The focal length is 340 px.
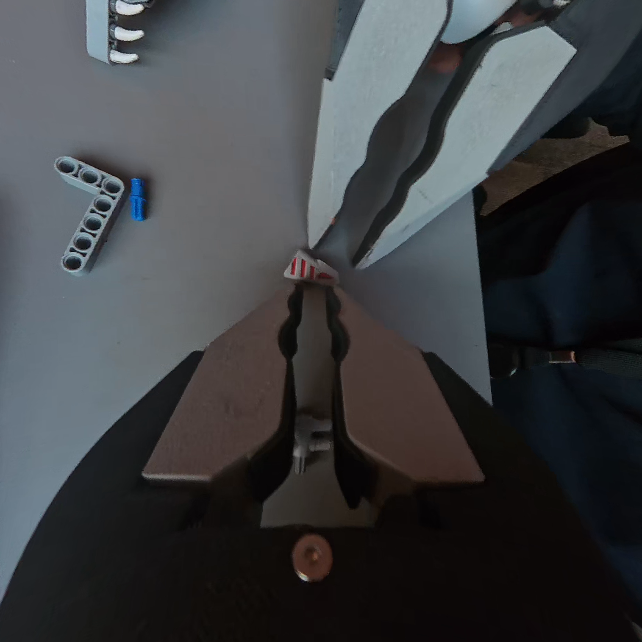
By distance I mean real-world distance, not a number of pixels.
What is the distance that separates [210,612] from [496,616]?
0.04 metres

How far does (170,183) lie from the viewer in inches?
5.57

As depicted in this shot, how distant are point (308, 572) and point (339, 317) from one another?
70 mm

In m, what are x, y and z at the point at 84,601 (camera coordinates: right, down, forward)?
(-0.032, 0.037, 0.045)

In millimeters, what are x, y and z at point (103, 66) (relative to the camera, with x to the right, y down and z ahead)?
(-89, -104, 137)

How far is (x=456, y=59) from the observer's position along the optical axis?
153 millimetres

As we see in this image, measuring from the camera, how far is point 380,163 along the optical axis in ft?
0.58

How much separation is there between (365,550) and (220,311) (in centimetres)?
11.1

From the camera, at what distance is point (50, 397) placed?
4.72 inches

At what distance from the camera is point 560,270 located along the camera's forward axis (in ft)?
0.82

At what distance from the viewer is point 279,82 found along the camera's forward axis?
0.16m

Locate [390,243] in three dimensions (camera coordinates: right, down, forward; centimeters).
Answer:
(2.9, -3.4, 14.7)

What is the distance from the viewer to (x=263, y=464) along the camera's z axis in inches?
2.71

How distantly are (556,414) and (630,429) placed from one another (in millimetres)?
39

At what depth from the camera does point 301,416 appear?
14.8 cm

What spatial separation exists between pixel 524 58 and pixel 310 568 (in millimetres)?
150

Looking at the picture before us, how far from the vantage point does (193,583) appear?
47mm
